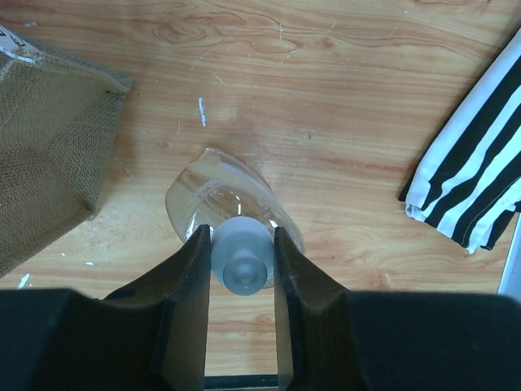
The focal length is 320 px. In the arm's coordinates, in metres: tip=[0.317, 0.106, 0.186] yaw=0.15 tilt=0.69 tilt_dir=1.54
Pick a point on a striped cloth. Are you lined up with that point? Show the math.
Striped cloth: pixel (464, 189)
Spot straight below the gripper: (244, 234)
Error right in the picture ≈ 0.252 m
Error up in the picture ≈ -0.012 m, ignoring height (the point only appears above the landing spot because of the viewpoint)
Picture right, in the arm's axes = (cos(yaw), sin(yaw)) = (cos(0.15), sin(0.15)) = (0.989, 0.149)
Picture up, in the arm's axes = (-sin(yaw), cos(yaw)) = (-0.149, 0.989)
Move = error right · picture right + error up · picture up = 0.252 · (0.989, 0.149) + (-0.012) · (-0.149, 0.989) = (0.251, 0.026) m
New position = tip + move = (0.317, 0.106) + (0.251, 0.026) = (0.568, 0.132) m
Distance to move = √(0.251² + 0.026²) = 0.252 m
Lined up (within 0.02 m)? 0.252 ≥ 0.02, so no
